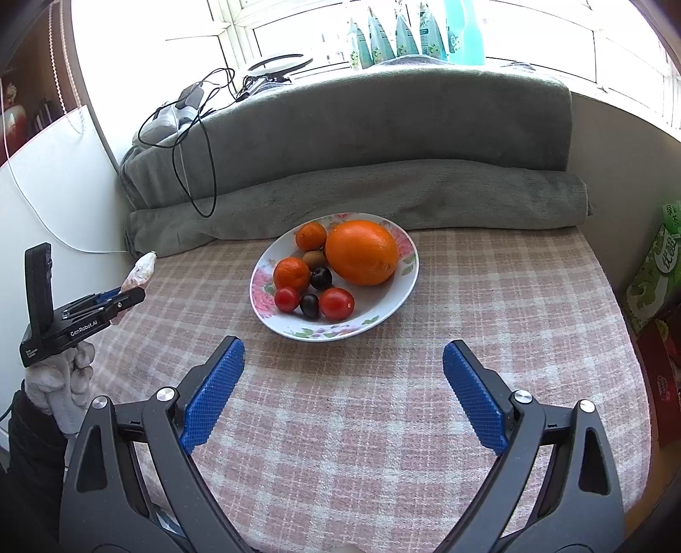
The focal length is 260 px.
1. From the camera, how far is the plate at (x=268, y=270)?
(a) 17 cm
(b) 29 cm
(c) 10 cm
(b)
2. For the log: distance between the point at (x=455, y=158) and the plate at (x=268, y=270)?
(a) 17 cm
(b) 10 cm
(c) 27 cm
(c)
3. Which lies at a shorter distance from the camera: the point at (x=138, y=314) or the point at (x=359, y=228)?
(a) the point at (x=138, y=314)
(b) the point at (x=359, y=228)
(b)
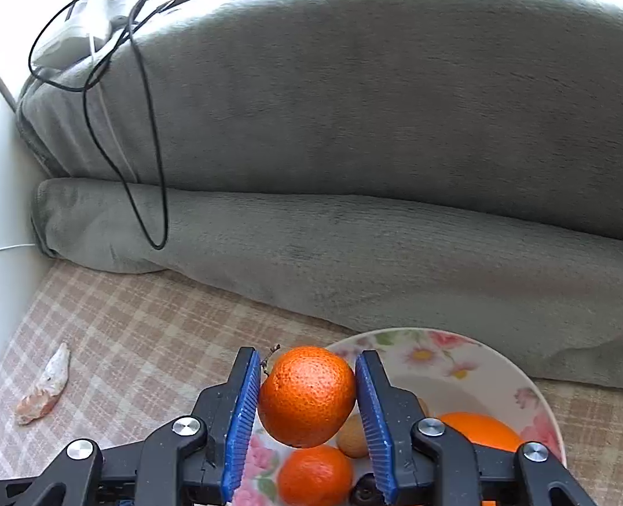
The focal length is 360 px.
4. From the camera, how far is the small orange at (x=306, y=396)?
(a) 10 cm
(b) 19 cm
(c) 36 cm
(a)
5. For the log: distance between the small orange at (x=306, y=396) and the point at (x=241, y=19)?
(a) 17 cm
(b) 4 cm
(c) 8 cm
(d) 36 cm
(a)
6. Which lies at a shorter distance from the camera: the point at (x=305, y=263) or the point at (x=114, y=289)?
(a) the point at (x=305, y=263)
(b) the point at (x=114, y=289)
(a)
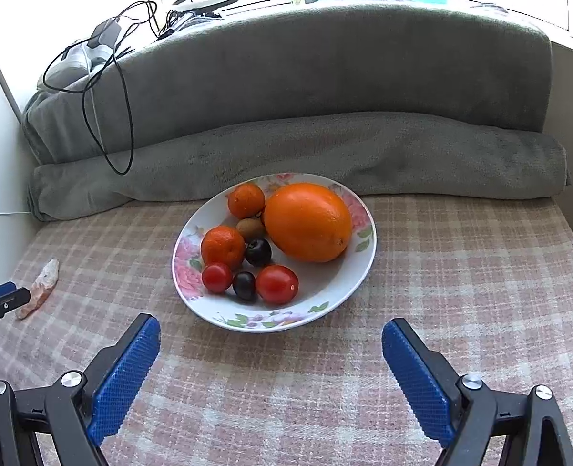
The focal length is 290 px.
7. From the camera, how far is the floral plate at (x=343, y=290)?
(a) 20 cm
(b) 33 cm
(a)
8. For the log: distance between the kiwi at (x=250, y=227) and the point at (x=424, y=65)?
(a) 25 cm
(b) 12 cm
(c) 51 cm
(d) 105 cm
(a)
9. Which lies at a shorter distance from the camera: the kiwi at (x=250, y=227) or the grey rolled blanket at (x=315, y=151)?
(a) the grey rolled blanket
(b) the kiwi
(b)
